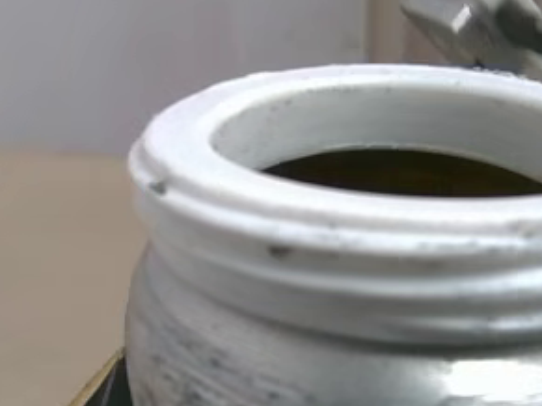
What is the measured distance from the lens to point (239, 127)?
2.51 inches

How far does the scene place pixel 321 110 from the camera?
0.225 ft

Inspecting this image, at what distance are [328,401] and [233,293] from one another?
0.035ft

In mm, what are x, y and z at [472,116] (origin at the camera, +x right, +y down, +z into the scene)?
(18, -8, 68)

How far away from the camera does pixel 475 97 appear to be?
67 millimetres

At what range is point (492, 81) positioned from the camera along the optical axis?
68 millimetres

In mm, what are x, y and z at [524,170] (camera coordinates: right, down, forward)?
(23, -3, 68)

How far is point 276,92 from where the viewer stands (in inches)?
2.62

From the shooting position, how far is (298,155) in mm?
69

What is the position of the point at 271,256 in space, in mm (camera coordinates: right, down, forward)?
(0, 4, 53)

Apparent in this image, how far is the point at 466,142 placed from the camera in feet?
0.228

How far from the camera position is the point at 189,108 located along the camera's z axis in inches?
2.47

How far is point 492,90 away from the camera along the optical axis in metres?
0.067
